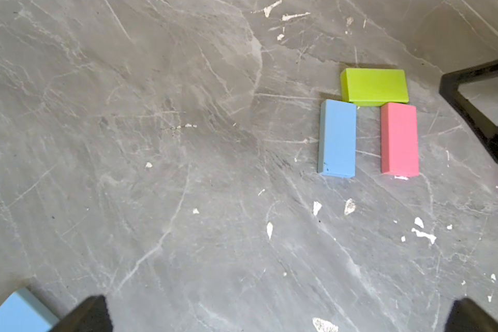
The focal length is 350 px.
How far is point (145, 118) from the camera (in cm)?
28.1
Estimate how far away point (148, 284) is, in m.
0.252
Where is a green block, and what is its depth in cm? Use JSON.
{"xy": [370, 87], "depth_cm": 31.6}
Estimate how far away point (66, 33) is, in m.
0.286
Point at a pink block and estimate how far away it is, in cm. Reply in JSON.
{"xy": [398, 115], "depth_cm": 31.4}
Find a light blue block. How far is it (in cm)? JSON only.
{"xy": [336, 146], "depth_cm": 29.3}
